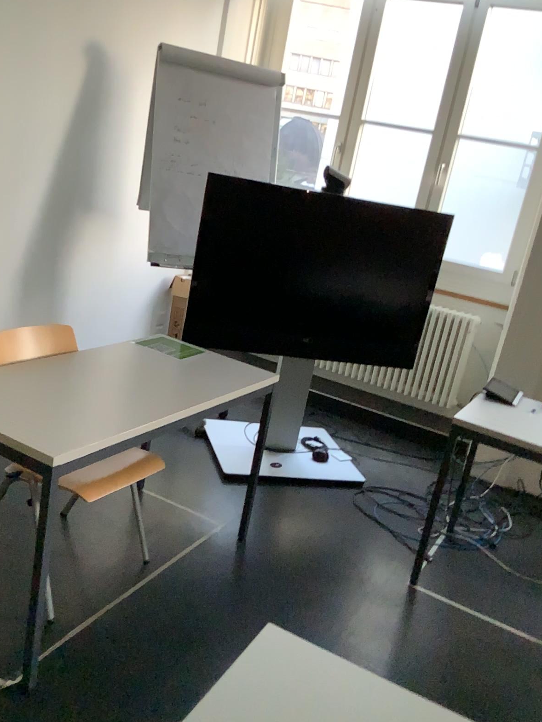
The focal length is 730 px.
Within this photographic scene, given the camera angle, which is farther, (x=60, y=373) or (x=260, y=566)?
(x=260, y=566)

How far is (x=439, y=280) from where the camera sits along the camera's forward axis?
4.64m

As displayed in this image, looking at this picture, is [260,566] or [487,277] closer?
[260,566]

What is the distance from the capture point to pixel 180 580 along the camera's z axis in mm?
2669

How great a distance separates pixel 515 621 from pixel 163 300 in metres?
2.75

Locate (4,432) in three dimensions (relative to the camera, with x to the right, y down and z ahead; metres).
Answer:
(-0.69, 0.18, 1.88)

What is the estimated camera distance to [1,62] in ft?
9.99

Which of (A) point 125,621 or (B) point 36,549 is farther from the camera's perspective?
(A) point 125,621

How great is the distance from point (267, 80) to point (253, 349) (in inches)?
57.0

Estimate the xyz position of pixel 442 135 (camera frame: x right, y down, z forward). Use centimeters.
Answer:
(104, -136, 445)

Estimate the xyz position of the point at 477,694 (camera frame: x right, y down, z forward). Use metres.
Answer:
(0.66, 1.07, 2.37)

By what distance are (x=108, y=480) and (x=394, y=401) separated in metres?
2.76

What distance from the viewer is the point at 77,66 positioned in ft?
11.3

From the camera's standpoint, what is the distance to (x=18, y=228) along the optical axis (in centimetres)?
339

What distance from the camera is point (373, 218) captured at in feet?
12.0

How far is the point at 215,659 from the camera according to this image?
230 centimetres

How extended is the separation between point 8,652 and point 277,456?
6.31 ft

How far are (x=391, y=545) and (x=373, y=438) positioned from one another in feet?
4.17

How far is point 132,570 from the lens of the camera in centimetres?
266

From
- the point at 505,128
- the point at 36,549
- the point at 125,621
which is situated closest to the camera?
the point at 36,549

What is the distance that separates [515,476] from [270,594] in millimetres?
1899

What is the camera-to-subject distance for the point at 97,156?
149 inches

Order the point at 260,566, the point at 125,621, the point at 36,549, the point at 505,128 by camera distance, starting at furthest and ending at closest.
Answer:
the point at 505,128
the point at 260,566
the point at 125,621
the point at 36,549
